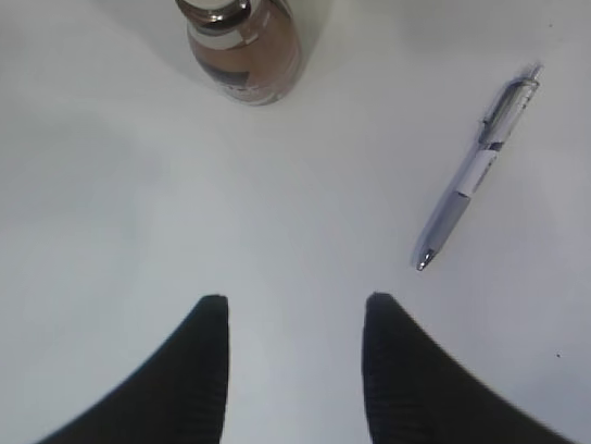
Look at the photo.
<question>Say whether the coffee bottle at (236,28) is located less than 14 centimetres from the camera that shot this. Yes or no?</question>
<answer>no</answer>
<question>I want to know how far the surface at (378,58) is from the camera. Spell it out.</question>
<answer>thirty-five centimetres</answer>
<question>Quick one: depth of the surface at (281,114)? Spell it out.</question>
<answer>thirty-five centimetres</answer>
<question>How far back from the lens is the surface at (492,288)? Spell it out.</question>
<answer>thirty-five centimetres</answer>
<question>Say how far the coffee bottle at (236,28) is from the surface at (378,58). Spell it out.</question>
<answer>fourteen centimetres</answer>
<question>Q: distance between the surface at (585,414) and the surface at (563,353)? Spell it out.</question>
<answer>four centimetres</answer>
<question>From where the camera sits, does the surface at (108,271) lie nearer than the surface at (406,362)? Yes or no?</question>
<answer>no</answer>
